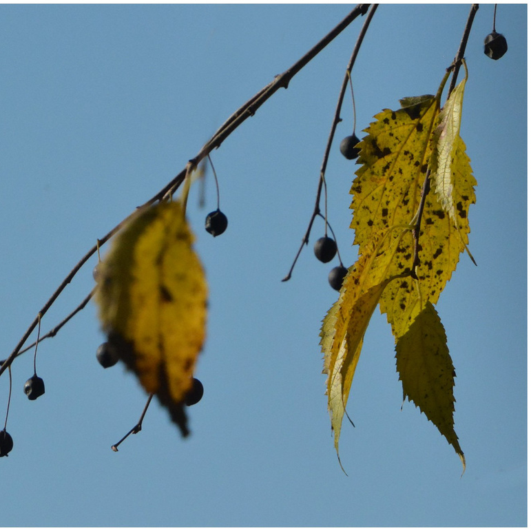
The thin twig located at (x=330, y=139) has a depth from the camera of 35 centimeters.
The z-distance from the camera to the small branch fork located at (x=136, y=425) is 38 centimeters.
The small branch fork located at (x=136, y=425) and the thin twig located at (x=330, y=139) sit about 11 centimeters from each other.
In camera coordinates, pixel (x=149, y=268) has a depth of 20 centimeters.
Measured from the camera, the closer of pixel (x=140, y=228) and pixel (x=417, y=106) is pixel (x=140, y=228).
